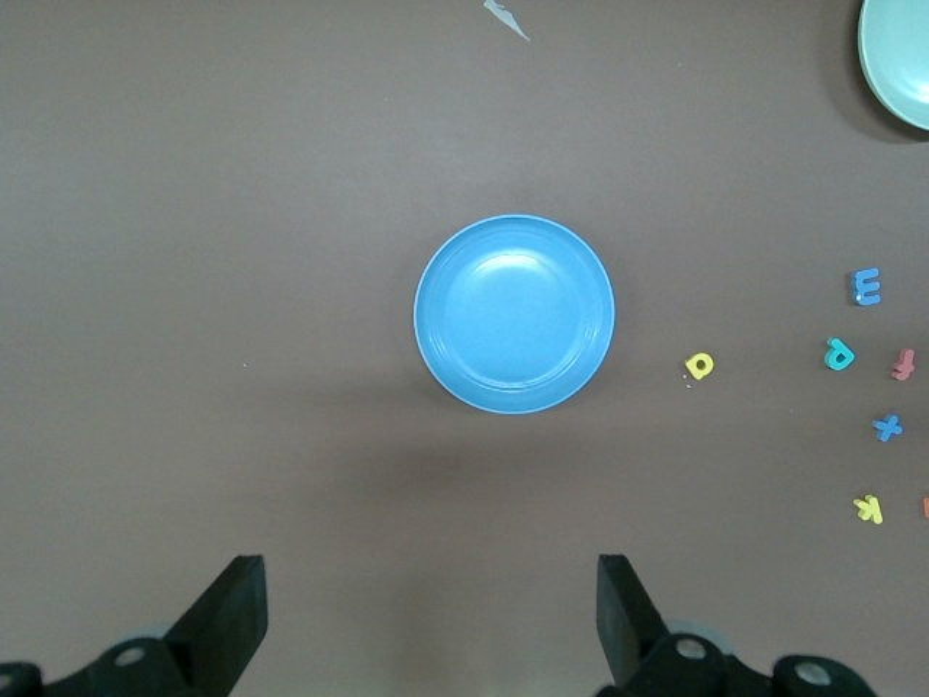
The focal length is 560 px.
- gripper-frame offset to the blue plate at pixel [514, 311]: right 2.2 inches, up 2.8 inches, forward 16.3 inches
